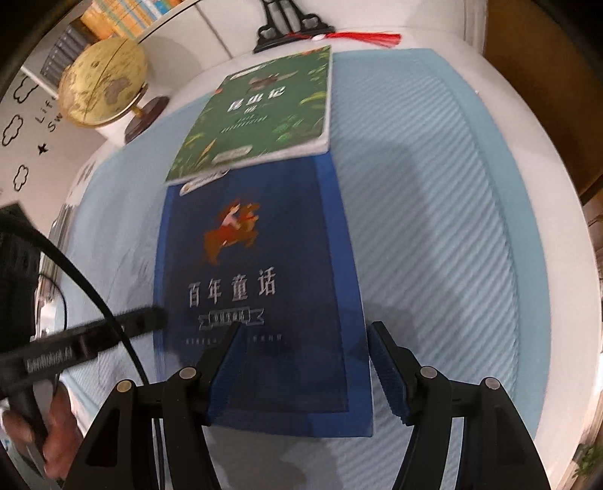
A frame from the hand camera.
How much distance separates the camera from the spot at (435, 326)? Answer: 11.4 cm
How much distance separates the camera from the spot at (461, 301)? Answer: 11.2 cm
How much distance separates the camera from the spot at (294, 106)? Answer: 18.2 cm
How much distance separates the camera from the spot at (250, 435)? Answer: 12.3 cm
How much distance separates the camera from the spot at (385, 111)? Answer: 16.0 cm
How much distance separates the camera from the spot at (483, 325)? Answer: 10.4 cm
